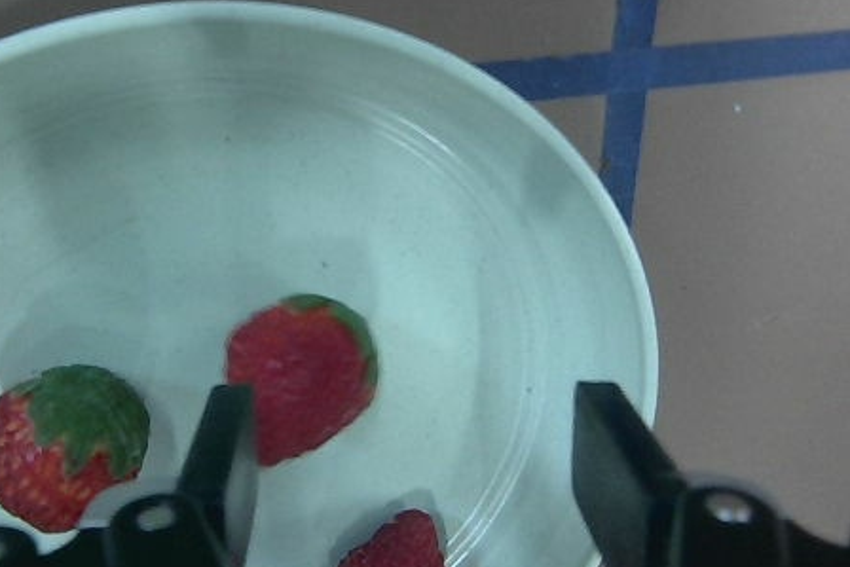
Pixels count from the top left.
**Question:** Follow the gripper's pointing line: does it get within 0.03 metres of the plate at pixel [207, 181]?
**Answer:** No.

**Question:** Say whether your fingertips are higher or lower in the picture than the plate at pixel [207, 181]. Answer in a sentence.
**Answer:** The fingertips are lower in the picture.

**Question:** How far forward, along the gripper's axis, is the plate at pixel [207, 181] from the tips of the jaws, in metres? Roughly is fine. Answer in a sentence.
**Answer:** The forward offset of the plate at pixel [207, 181] from the gripper's fingertips along the tool axis is 0.03 metres.

